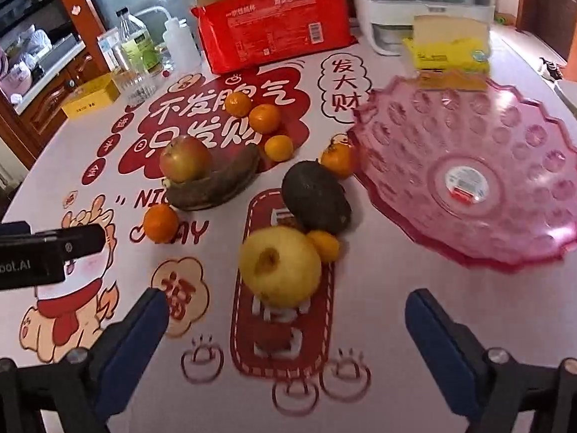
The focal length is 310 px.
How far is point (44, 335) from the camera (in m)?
0.29
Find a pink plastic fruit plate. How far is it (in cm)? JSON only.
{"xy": [484, 179], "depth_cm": 30.2}
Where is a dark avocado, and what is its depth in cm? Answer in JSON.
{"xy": [312, 193], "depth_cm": 28.6}
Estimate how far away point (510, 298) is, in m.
0.22
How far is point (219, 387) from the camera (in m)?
0.24
